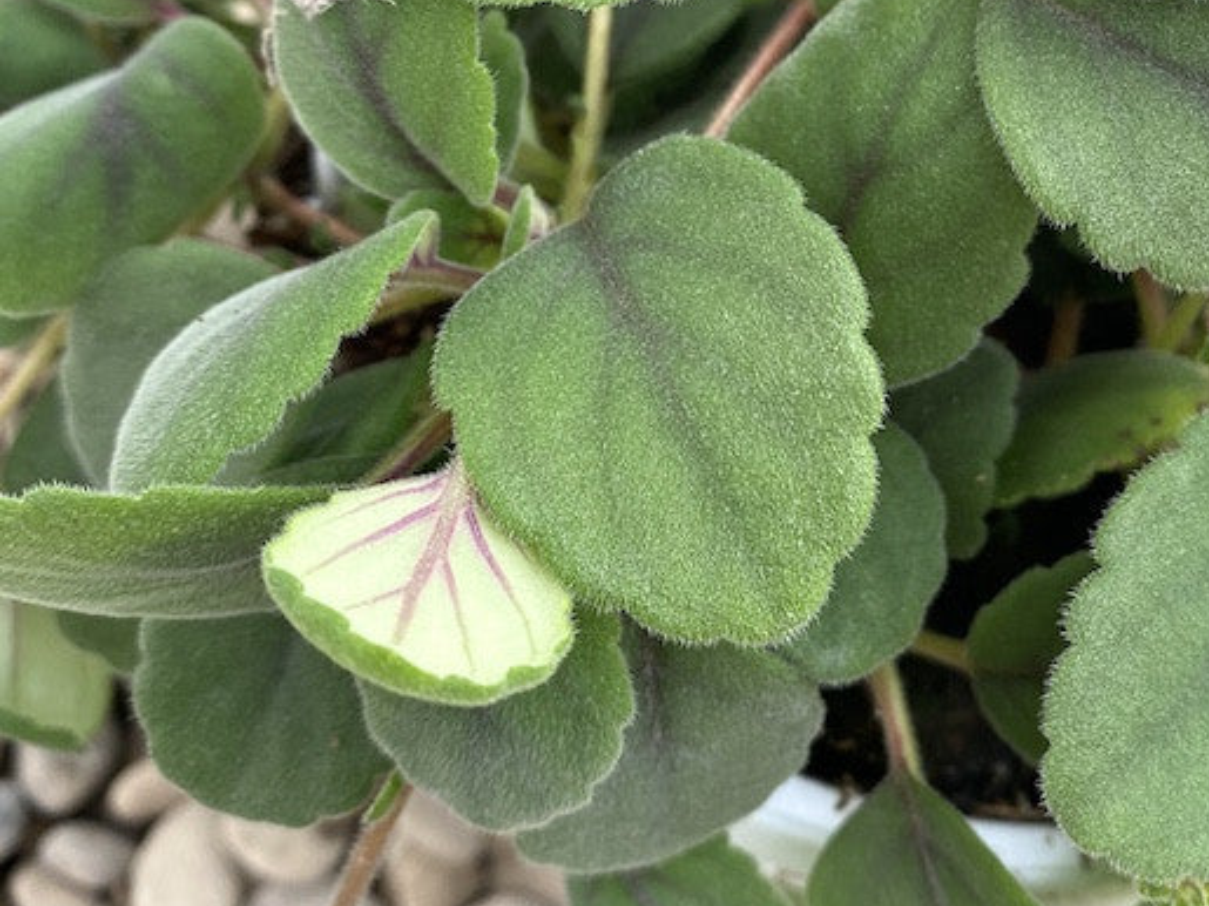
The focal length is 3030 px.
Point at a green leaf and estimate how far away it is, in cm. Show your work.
Pixel: (674, 395)
Endpoints: (642, 151), (712, 639)
Apparent size = sqrt((712 - 642)^2 + (639 - 151)^2) = 493 px
Real size: about 4.8 cm
Distance from the camera = focal length * real size / apparent size = 3030 * 4.8 / 493 = 29.5 cm
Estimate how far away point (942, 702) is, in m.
0.400
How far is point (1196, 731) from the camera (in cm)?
30.5
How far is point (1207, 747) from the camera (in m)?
0.305
